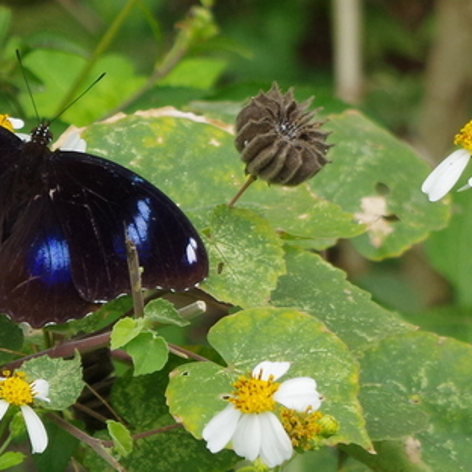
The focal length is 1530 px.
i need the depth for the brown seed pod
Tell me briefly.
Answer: That's 288 mm.
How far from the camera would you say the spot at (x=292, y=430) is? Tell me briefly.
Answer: Its depth is about 265 mm.
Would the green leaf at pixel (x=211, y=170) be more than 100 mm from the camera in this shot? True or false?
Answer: True.
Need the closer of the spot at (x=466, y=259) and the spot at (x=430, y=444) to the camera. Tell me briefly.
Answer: The spot at (x=430, y=444) is closest.
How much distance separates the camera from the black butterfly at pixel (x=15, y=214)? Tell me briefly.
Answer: Somewhere near 296 mm.
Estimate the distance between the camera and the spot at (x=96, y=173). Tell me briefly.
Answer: 294 mm or so.
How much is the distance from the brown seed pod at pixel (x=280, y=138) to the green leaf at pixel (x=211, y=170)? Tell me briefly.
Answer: Somewhere around 31 mm.
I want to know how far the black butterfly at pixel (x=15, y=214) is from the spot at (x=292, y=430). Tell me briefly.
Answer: It comes to 69 mm.
